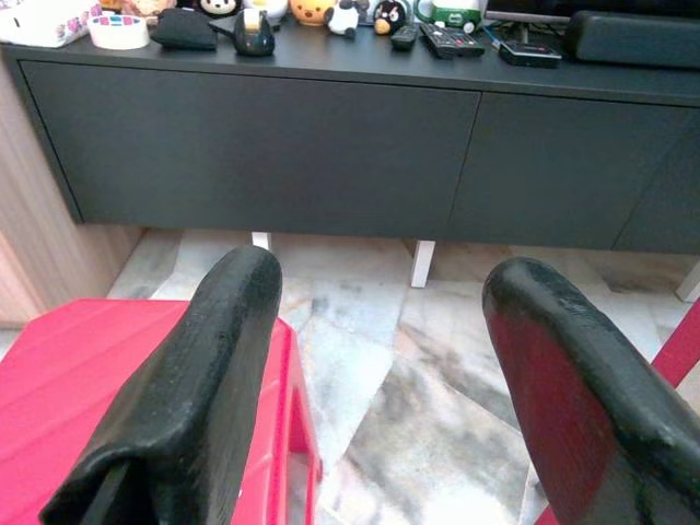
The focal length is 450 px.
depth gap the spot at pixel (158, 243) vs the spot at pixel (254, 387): 45.0 in
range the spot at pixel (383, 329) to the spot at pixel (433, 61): 23.0 in
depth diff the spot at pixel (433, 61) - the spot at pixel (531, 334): 28.6 in
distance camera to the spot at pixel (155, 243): 48.3 in
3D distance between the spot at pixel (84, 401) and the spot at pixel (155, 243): 36.4 in
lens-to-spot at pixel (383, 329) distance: 41.3 in
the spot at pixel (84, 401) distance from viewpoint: 14.8 in
